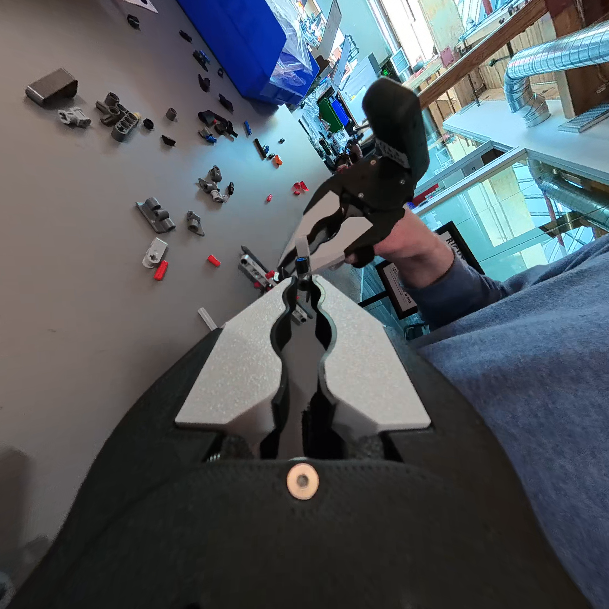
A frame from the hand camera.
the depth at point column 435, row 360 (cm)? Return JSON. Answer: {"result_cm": 25.4}
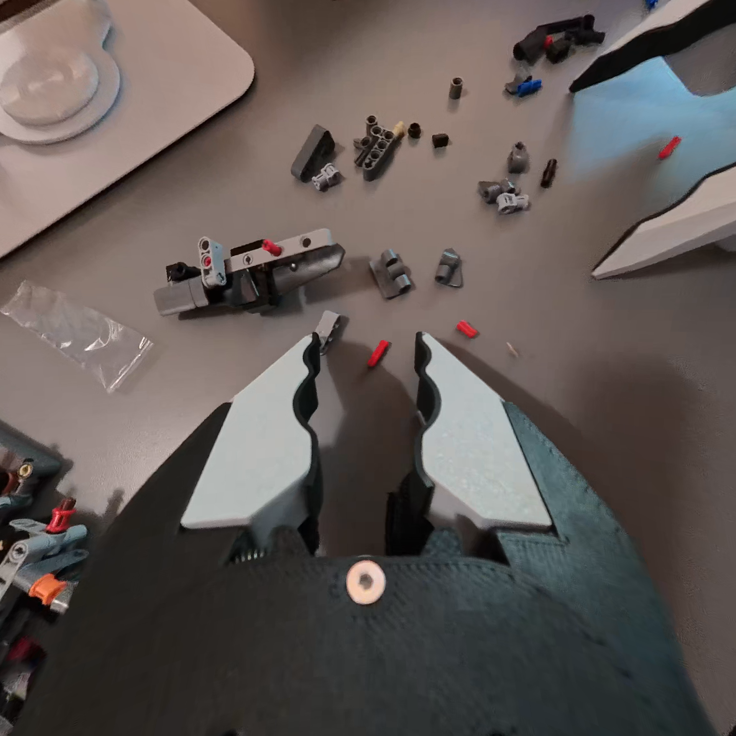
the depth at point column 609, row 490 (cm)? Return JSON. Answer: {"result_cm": 14.0}
